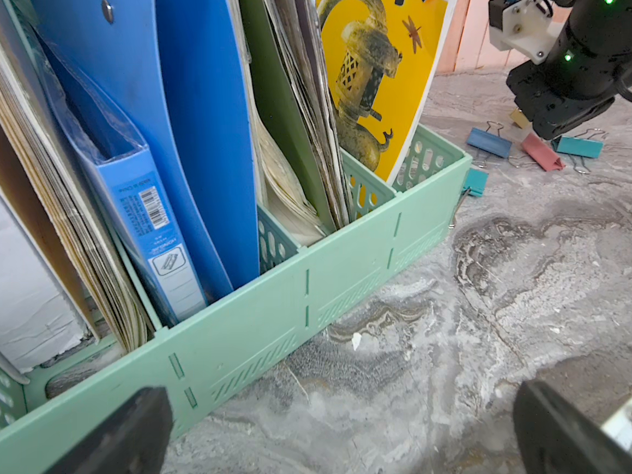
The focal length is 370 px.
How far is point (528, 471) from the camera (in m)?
0.076
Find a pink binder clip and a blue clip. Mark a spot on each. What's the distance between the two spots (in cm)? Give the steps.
Pink binder clip: pixel (549, 155), depth ≈ 43.2 cm
Blue clip: pixel (487, 142), depth ≈ 44.6 cm
Offset across the image ≈ 7.0 cm
Depth offset = 44.6 − 43.2 = 1.4 cm
Total distance = √(offset across the image² + depth offset²) = √(7.0² + 1.4²) = 7.1 cm
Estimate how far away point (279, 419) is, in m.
0.225
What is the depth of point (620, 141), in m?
0.501
